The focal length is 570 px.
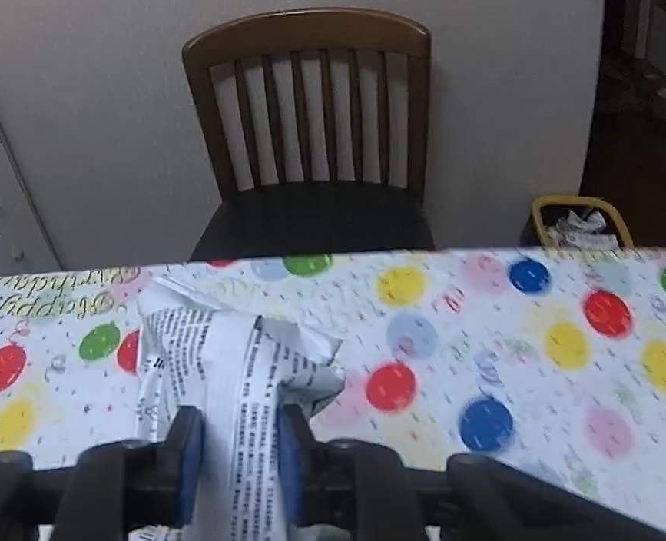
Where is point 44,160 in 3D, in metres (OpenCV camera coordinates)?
(-0.625, -0.247, 1.130)

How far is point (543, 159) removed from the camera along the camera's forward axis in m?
1.257

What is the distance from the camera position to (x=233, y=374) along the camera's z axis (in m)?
0.139

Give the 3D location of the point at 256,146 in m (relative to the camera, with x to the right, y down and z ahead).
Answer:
(-0.151, -0.254, 1.146)

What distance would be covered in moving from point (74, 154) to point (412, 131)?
710 mm

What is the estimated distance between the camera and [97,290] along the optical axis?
0.492 m

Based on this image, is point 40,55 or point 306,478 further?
point 40,55

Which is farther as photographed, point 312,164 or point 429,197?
point 429,197

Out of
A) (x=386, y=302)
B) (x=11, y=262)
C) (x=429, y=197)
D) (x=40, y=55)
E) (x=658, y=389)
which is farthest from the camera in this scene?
(x=429, y=197)

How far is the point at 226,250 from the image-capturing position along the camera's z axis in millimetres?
1063

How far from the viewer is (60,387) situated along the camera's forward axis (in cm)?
40.9

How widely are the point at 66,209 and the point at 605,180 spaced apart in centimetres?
174.3

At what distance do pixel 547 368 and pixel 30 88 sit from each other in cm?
108.4

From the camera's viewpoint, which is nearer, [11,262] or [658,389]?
[658,389]

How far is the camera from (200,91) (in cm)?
103.2

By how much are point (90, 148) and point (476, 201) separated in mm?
879

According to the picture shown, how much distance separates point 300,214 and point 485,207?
0.482 metres

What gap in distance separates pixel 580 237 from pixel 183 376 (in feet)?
4.096

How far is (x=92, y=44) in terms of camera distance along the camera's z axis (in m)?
0.980

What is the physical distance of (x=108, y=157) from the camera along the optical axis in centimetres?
115.0

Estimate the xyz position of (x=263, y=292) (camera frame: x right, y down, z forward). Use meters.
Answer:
(-0.058, 0.018, 0.477)

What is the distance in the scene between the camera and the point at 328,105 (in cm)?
109.7

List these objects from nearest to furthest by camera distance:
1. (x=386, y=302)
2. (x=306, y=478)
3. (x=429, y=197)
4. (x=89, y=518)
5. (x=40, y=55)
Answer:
(x=89, y=518) → (x=306, y=478) → (x=386, y=302) → (x=40, y=55) → (x=429, y=197)
